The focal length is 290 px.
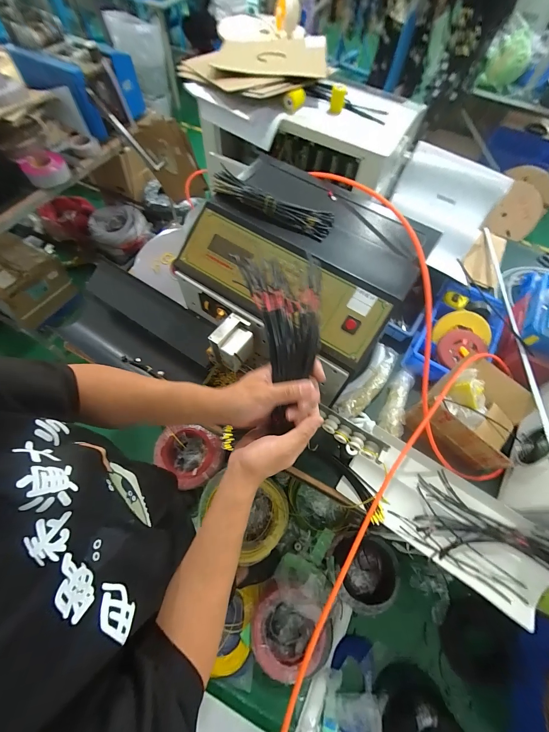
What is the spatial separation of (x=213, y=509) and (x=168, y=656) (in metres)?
0.15

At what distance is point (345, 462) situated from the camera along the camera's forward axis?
732mm

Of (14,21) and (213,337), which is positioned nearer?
(213,337)

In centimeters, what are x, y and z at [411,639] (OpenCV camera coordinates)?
(54.9, 109.5, 117.1)

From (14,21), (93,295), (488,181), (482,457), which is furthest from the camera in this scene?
(14,21)

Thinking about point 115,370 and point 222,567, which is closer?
point 222,567

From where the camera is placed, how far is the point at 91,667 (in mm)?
218

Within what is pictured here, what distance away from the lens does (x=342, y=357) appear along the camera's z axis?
543mm

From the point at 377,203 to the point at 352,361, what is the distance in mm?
365

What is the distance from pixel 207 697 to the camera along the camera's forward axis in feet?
3.22

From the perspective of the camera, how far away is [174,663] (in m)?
0.32

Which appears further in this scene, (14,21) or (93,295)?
(14,21)

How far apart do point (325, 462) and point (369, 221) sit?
0.57 m

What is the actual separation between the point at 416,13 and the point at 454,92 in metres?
0.54

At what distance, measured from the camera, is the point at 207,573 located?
13.69 inches

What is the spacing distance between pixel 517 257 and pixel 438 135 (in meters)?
1.48

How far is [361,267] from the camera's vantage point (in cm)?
57.8

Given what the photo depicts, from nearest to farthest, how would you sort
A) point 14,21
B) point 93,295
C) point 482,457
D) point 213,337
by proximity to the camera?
point 213,337 < point 482,457 < point 93,295 < point 14,21

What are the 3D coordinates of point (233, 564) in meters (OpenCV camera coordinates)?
(-0.048, 0.234, 0.346)

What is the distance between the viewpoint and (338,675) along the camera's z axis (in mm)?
1066

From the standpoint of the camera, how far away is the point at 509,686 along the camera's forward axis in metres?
1.04

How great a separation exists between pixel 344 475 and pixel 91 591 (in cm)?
57.4

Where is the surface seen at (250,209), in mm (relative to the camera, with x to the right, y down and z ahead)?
(-50, -324, 607)
